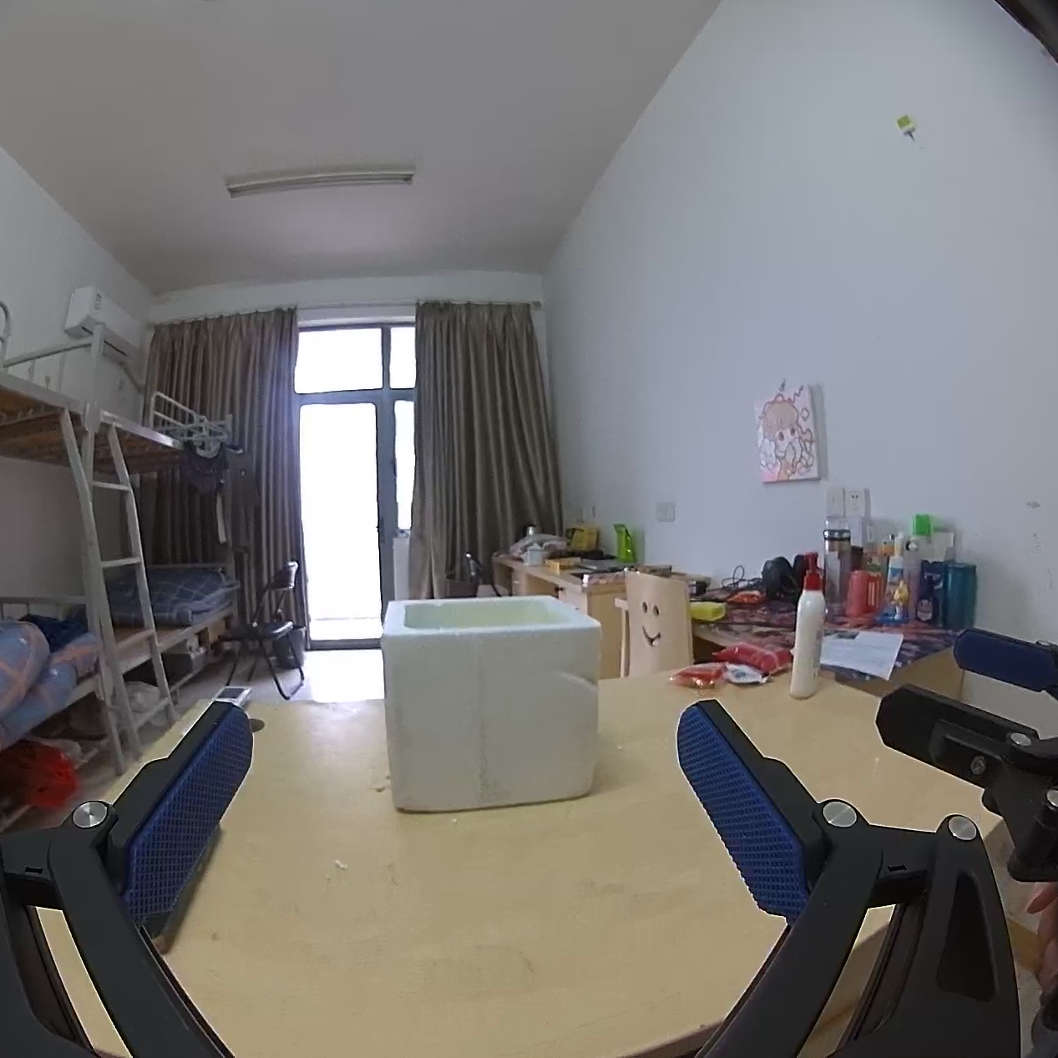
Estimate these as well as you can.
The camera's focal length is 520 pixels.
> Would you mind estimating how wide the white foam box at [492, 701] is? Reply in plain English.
The white foam box at [492, 701] has a width of 17.6 cm.
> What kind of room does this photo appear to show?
It appears to be a dormitory room with bunk beds and desks.
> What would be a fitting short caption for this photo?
Gripper facing a white foam box
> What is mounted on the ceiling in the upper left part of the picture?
A long tube light fixture
